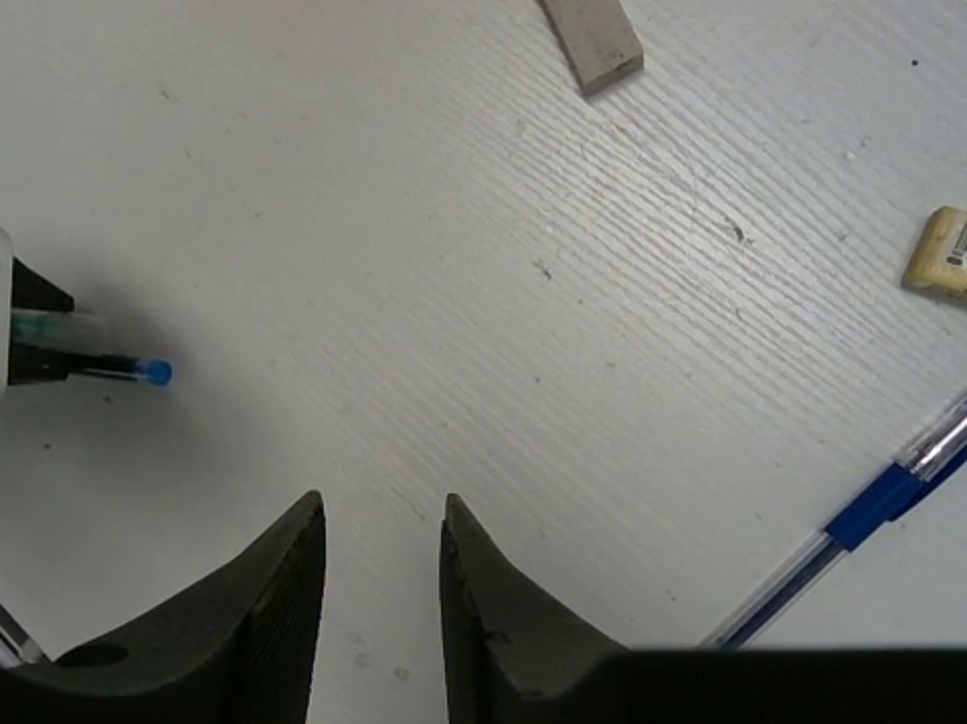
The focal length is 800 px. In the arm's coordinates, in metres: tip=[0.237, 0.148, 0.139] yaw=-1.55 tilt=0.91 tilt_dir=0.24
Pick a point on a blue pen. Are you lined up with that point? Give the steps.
Blue pen: pixel (937, 451)
Going straight down, the gripper lands at: (499, 470)
Gap right in the image ≈ 0.131 m
Gap up in the image ≈ 0.008 m
Image right, in the arm's axes = (cos(yaw), sin(yaw)) = (cos(-1.55), sin(-1.55)) = (0.021, -1.000)
Image up, in the arm's axes = (-sin(yaw), cos(yaw)) = (1.000, 0.021)
Move = gap right · image right + gap up · image up = 0.131 · (0.021, -1.000) + 0.008 · (1.000, 0.021) = (0.011, -0.131) m
Goal = tip + move = (0.237, 0.148) + (0.011, -0.131) = (0.248, 0.017) m
Distance to move = √(0.011² + (-0.131)²) = 0.131 m
Lined up (within 0.02 m)? 0.131 ≥ 0.02, so no
